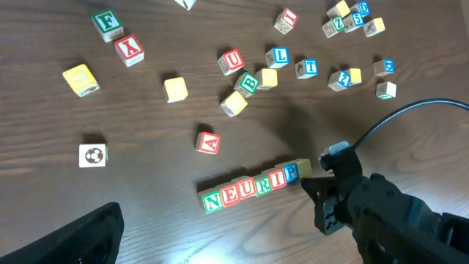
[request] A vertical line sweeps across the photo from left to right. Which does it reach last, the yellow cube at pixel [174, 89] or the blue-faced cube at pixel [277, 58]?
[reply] the blue-faced cube
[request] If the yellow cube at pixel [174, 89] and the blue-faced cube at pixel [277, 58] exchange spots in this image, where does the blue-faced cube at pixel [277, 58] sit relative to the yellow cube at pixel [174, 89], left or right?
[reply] left
